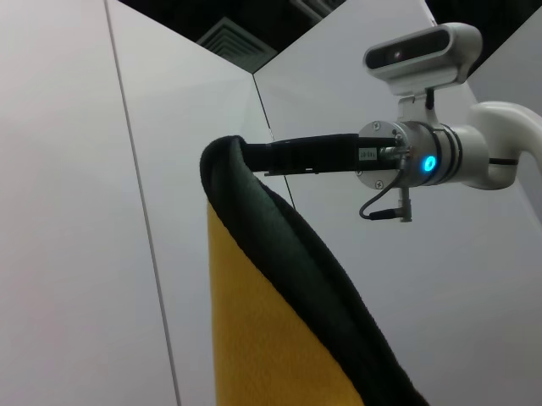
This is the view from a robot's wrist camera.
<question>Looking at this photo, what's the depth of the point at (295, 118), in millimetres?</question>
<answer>1096 millimetres</answer>
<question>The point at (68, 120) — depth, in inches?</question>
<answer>27.9 inches</answer>
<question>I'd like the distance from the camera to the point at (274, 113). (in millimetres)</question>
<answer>1135 millimetres</answer>
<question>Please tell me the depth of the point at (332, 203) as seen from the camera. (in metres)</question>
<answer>0.997 metres</answer>
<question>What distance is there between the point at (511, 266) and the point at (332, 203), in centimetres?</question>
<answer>33.5 centimetres</answer>
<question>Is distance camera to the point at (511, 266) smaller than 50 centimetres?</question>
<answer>no</answer>
